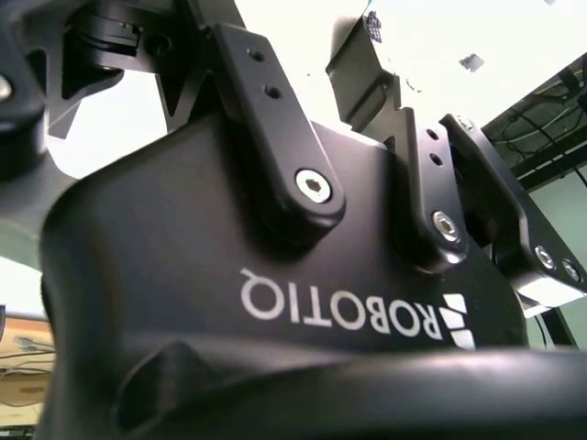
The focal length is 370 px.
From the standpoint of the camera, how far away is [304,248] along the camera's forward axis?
7.4 centimetres

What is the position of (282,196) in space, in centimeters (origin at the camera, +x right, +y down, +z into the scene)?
(-0.2, -0.4, 7.0)

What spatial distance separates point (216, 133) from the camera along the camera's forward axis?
0.269 feet

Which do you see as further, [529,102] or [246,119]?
[529,102]

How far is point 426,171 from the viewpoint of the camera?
0.324 ft

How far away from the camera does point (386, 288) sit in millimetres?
79

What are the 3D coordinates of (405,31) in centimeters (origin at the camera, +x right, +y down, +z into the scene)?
(5.0, -8.2, 15.8)

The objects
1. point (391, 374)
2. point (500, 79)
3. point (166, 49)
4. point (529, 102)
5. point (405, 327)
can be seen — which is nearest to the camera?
point (391, 374)

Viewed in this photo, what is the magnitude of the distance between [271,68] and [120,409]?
0.081 m

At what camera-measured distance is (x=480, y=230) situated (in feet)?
0.409

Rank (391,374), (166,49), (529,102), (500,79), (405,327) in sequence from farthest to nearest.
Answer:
(529,102)
(500,79)
(166,49)
(405,327)
(391,374)

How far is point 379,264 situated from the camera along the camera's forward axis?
82 millimetres

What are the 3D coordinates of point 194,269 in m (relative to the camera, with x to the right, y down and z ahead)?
(-0.016, 0.009, 0.062)

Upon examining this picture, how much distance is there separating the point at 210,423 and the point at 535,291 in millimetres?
103

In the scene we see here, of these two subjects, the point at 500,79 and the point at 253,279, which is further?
the point at 500,79

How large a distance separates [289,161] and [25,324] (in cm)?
102.3

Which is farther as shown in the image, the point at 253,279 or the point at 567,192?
the point at 567,192

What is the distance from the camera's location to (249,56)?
0.302 ft

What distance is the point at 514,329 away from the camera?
0.299 feet

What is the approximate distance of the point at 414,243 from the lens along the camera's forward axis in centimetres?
8.5

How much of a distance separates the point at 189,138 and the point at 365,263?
4.7cm

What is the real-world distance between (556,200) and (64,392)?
149.5cm

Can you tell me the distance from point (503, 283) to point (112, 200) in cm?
9.9
